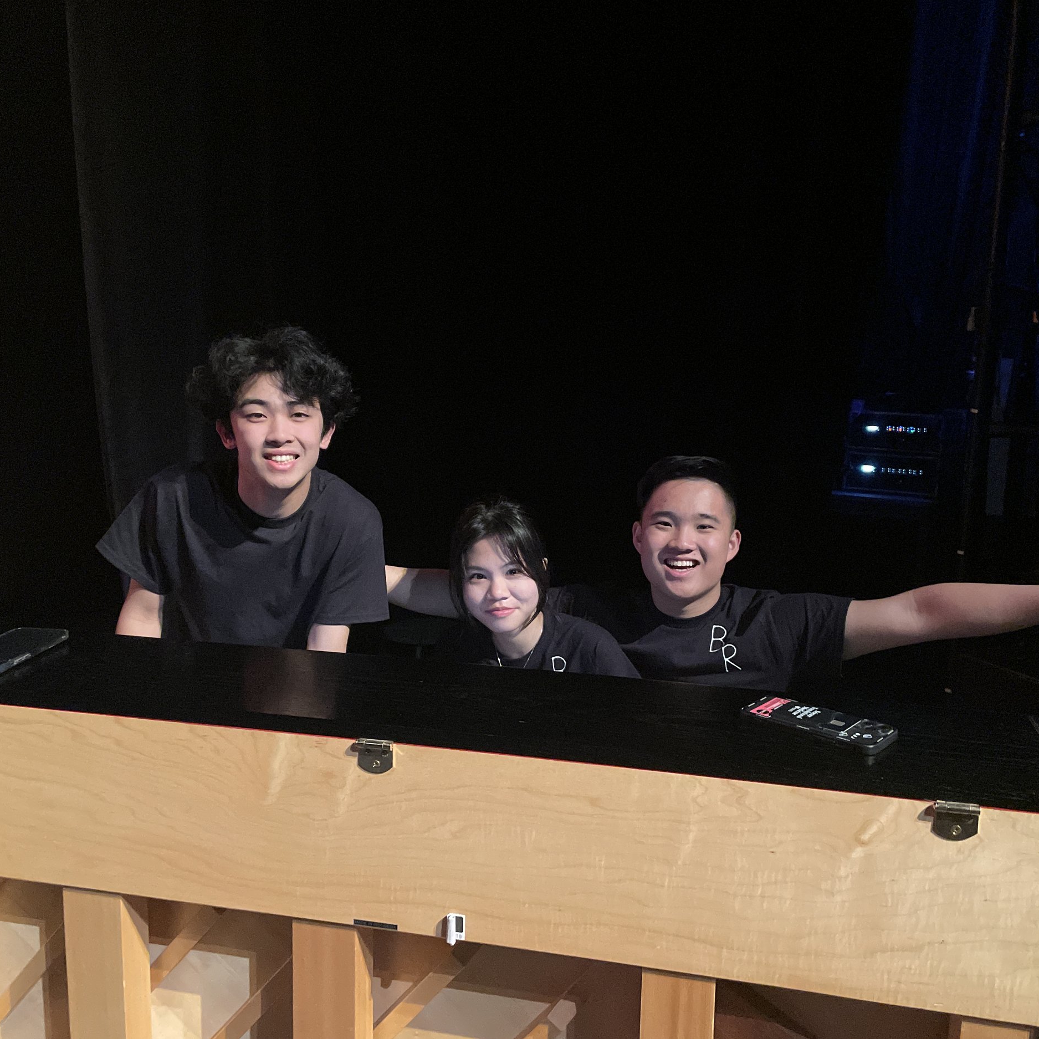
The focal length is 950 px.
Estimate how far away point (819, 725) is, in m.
1.118
